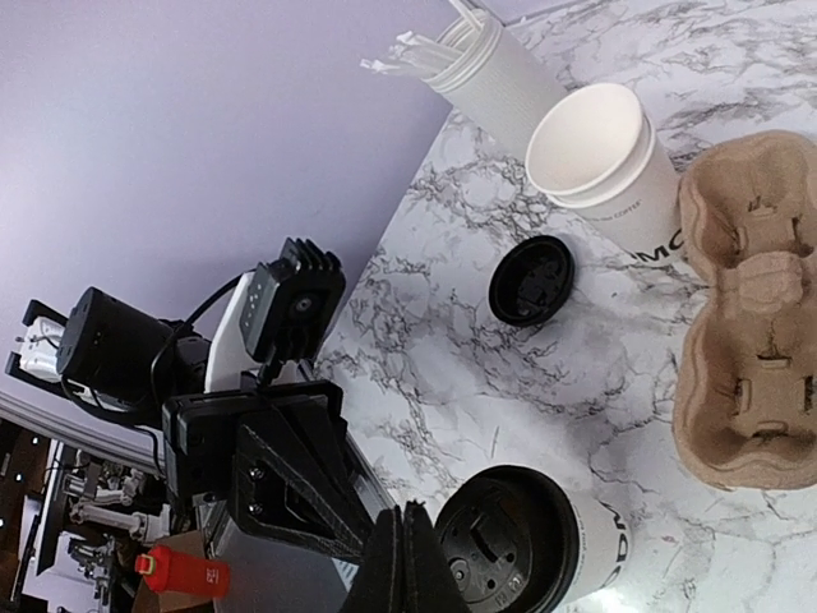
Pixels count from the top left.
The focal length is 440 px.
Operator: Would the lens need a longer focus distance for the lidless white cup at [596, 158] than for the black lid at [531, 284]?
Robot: No.
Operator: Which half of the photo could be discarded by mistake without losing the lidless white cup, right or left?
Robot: Left.
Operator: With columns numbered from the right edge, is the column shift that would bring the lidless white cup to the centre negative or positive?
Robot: Positive.
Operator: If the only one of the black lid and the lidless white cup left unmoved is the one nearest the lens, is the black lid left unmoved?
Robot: No.
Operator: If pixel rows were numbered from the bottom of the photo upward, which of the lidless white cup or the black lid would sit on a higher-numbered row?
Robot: The lidless white cup.
